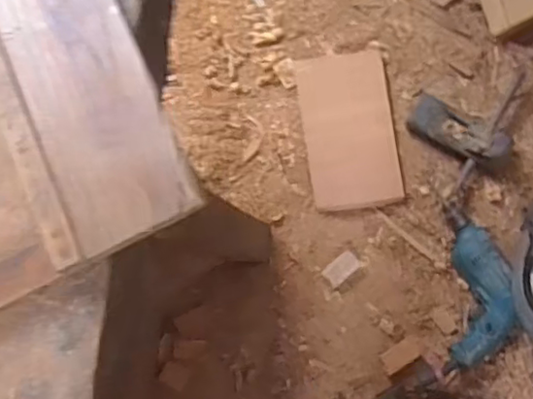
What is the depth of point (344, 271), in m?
1.089
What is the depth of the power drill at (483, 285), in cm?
107.2
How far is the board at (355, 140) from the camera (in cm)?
112.2
